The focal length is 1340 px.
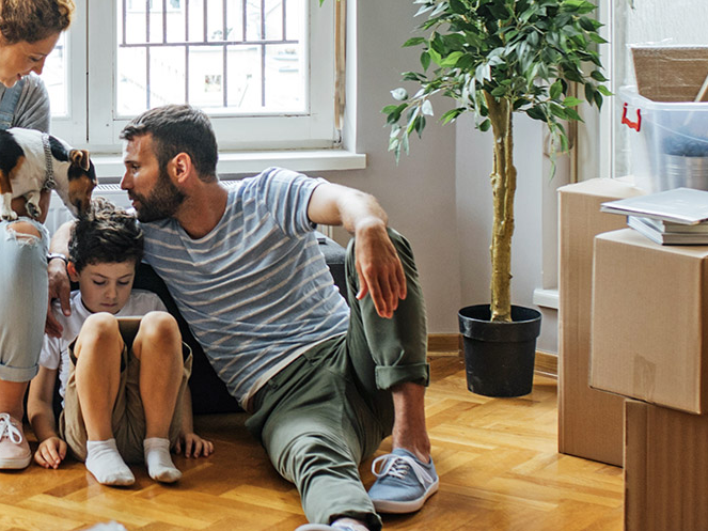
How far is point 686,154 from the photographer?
9.09 feet

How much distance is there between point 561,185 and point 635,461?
1.51 metres

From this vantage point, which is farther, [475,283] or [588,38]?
[475,283]

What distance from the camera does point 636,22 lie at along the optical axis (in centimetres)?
363

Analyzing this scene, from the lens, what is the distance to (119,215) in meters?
2.86

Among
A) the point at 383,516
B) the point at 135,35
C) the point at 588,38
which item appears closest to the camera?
the point at 383,516

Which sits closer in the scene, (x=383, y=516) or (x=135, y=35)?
(x=383, y=516)

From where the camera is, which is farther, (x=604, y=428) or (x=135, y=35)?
(x=135, y=35)

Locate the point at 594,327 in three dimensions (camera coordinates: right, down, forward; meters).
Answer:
(0.42, 0.11, 2.52)

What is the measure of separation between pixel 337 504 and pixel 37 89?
1.42 metres

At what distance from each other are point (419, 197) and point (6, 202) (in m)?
1.65

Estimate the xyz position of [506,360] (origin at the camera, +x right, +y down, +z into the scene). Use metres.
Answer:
(0.38, 0.24, 3.54)

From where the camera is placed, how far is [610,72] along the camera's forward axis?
372 cm

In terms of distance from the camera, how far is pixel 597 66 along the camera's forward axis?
351 centimetres

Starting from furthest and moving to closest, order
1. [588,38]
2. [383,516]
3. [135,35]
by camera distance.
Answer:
[135,35] → [588,38] → [383,516]

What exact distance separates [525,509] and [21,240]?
1156 millimetres

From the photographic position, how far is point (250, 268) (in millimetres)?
2834

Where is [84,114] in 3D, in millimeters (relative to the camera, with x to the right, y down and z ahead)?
(-812, -458, 4005)

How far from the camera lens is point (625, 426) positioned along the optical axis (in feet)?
7.92

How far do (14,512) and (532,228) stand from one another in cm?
191

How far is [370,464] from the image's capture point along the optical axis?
114 inches

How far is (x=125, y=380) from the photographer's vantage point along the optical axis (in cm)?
281

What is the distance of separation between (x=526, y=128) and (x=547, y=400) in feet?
2.55
